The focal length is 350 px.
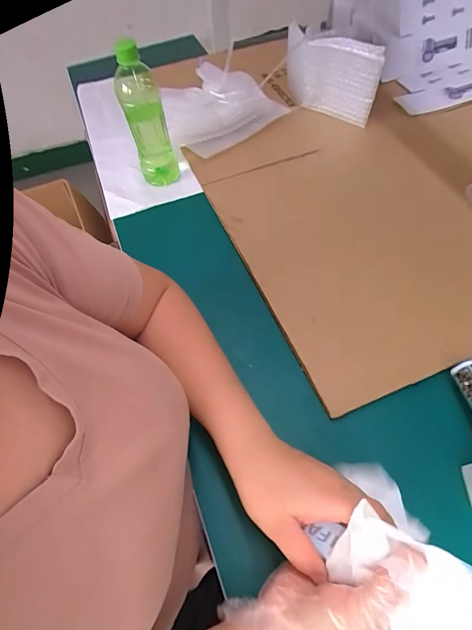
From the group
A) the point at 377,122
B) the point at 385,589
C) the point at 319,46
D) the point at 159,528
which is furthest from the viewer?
the point at 377,122

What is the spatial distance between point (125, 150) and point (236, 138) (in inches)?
8.44

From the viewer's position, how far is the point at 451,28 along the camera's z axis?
677 mm

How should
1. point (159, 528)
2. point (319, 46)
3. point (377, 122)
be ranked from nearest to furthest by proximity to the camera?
point (159, 528)
point (319, 46)
point (377, 122)

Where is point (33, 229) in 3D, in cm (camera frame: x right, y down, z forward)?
(-14.6, -6.2, 25.2)

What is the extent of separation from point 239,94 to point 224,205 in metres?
0.191

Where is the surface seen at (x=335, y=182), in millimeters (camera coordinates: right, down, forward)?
(169, -225, 596)

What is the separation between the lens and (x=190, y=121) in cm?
63.8

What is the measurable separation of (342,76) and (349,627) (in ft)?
2.329

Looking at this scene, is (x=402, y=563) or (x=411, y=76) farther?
(x=411, y=76)

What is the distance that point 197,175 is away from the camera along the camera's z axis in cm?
63.8

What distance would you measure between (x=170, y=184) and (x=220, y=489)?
497 mm

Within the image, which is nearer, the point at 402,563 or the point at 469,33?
the point at 402,563

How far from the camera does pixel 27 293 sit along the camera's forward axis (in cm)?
23.5

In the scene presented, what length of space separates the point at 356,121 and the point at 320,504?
64.7 centimetres

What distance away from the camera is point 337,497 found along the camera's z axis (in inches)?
10.93

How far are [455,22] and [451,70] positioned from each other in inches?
3.13

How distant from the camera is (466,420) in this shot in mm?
409

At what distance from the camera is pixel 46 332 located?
0.233 meters

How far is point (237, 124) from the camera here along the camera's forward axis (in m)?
0.630

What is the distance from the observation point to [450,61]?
694 millimetres

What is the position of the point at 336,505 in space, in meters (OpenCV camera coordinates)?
(0.079, 0.150, 0.275)

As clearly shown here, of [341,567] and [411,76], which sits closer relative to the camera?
[341,567]
